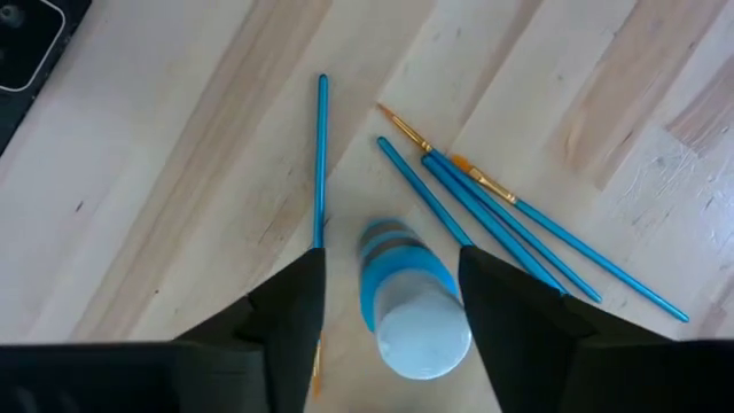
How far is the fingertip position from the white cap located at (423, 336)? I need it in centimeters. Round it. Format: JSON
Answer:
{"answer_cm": 2}
